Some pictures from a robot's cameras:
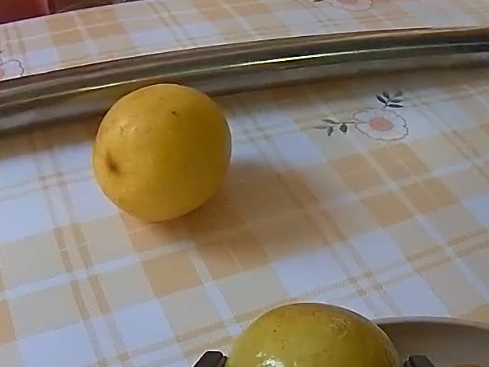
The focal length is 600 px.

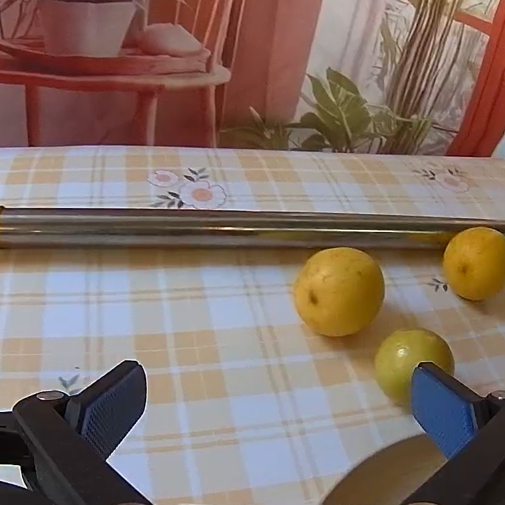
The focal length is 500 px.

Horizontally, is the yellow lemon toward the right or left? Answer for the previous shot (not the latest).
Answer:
left
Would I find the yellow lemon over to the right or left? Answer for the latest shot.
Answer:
right
